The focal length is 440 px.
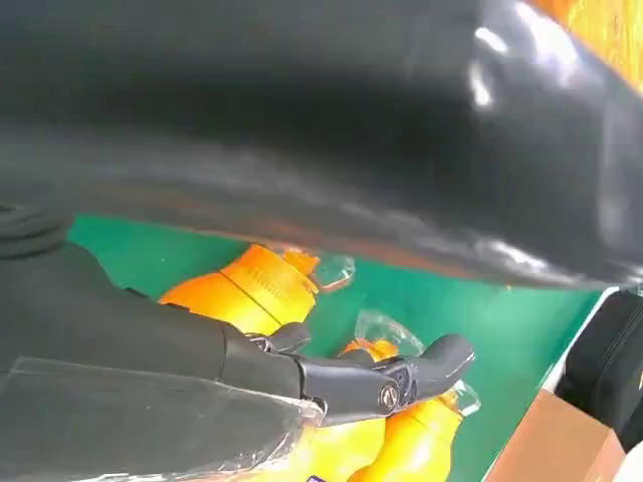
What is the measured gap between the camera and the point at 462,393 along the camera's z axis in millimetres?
406

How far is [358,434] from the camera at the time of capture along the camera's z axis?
0.954 feet

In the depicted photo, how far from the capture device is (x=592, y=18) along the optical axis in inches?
15.82

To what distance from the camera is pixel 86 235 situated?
21.9 cm

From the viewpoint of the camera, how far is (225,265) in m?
0.26

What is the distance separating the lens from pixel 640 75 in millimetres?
505

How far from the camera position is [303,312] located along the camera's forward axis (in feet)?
0.78

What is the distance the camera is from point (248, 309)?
220 mm
